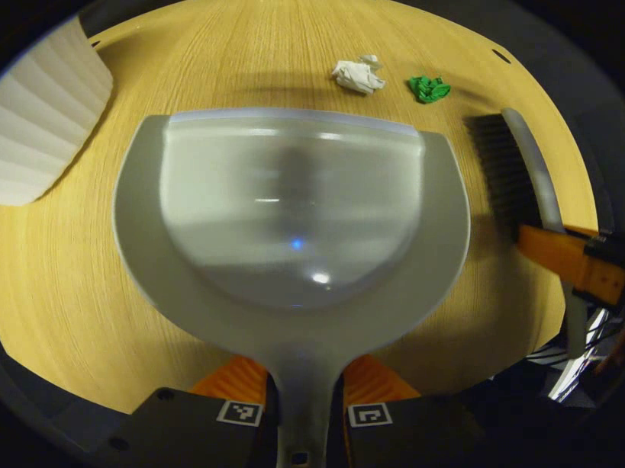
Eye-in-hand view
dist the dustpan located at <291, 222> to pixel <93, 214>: 160 millimetres.
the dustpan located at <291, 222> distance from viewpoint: 148 millimetres.
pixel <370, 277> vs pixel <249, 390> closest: Pixel <249, 390>.
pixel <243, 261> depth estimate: 142 millimetres.
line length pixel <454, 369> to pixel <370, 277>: 145 millimetres.
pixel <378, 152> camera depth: 155 millimetres.
